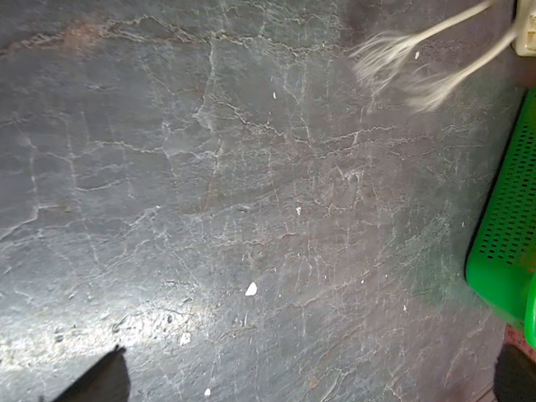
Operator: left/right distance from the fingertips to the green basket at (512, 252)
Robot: Something like 9.7 inches to the right.
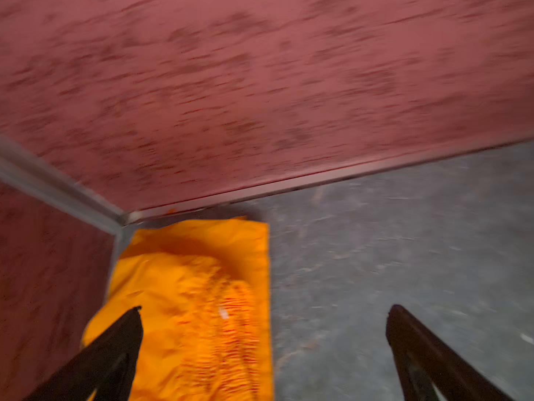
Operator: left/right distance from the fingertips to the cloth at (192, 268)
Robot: Something like 3.9 inches to the left.
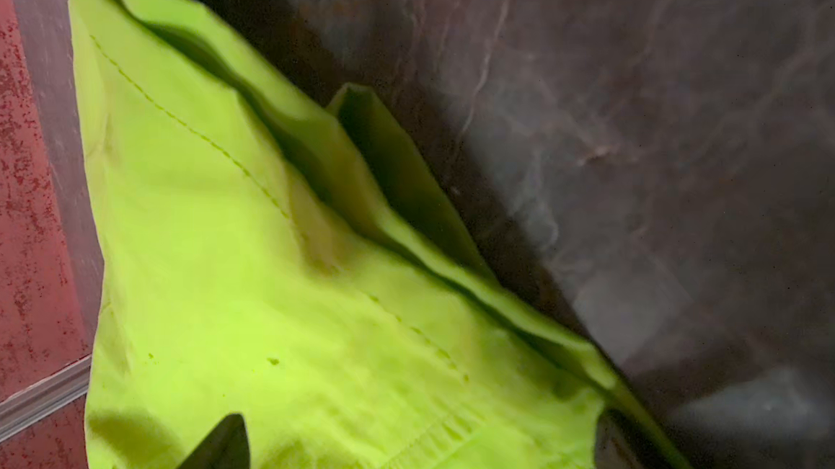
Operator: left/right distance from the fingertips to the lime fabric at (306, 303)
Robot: Something like 1.1 inches to the left.
